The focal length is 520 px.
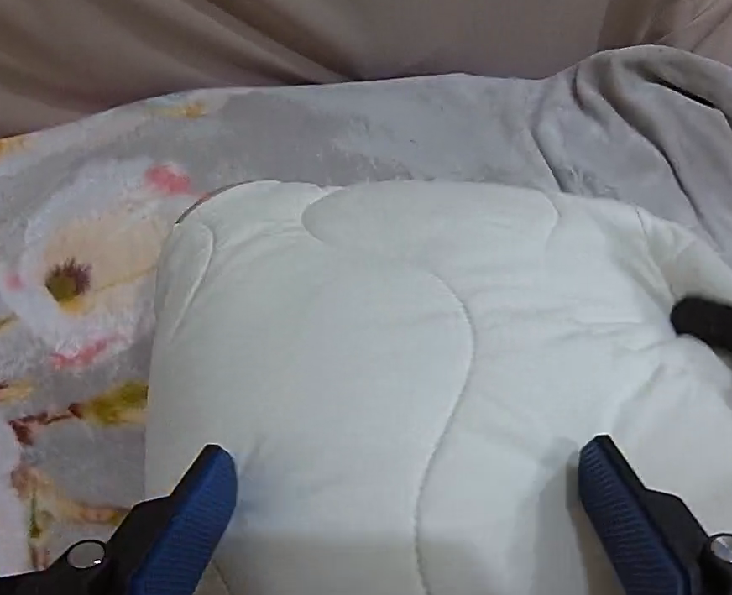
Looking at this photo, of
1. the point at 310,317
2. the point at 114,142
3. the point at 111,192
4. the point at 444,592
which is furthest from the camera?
the point at 114,142

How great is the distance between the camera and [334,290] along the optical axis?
0.159m

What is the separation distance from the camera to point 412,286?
159 millimetres

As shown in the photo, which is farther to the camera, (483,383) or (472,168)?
(472,168)

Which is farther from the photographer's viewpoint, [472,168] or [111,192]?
[472,168]

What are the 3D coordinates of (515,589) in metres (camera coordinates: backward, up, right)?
(-0.096, -0.063, 0.031)

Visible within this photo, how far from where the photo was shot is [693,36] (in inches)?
18.51

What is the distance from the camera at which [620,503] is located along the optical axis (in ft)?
0.291

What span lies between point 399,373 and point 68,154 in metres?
0.416

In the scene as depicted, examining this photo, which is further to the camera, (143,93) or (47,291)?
(143,93)

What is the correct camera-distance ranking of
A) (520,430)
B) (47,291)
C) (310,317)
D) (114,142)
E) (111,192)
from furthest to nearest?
(114,142), (111,192), (47,291), (310,317), (520,430)

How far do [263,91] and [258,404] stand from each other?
414mm

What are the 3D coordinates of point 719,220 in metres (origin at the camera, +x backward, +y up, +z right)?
(-0.418, 0.078, 0.340)

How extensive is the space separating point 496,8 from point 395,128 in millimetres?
206

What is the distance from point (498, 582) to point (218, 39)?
1.615 ft

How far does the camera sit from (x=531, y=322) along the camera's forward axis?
151 mm

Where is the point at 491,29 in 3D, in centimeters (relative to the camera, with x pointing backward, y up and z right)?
(-51.6, 30.0, 13.5)

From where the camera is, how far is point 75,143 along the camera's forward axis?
418 millimetres

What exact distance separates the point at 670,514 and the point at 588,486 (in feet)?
0.095

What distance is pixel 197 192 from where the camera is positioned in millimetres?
357

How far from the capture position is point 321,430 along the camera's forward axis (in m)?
0.127

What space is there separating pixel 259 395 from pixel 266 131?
0.327 meters

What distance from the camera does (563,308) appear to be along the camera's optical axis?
0.158m
